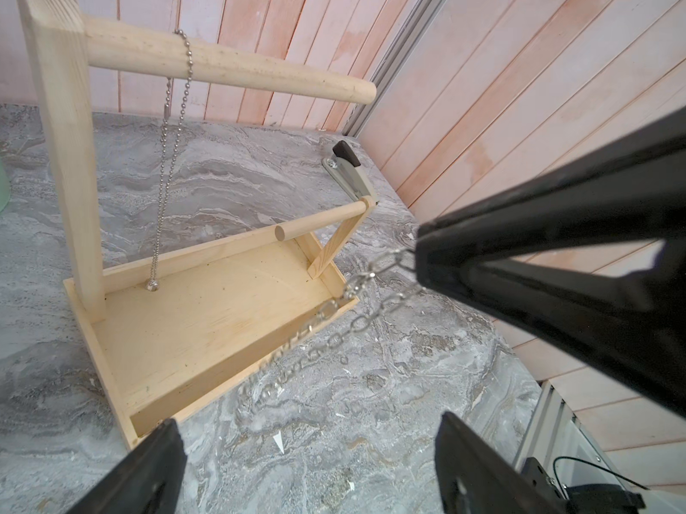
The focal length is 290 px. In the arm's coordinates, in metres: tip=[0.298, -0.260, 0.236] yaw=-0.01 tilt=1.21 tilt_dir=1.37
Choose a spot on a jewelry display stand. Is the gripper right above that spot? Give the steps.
Jewelry display stand: pixel (177, 341)
Where the gripper would land: (193, 483)
Error right in the picture ~ -0.044 m
Error up in the picture ~ 0.112 m
Picture right, in the arm's axes = (cos(yaw), sin(yaw)) = (cos(-0.01), sin(-0.01)) = (1.000, -0.010)
Picture up, in the arm's axes = (-sin(yaw), cos(yaw)) = (0.010, 1.000)
Move = error right * picture right + error up * picture up = -0.044 * (1.000, -0.010) + 0.112 * (0.010, 1.000) = (-0.043, 0.112) m
New position = tip + move = (0.298, -0.260) + (-0.043, 0.112) = (0.255, -0.148) m
Distance to move = sqrt((-0.043)**2 + 0.112**2) = 0.120 m
Lined up (within 0.02 m)? 0.120 >= 0.02, so no
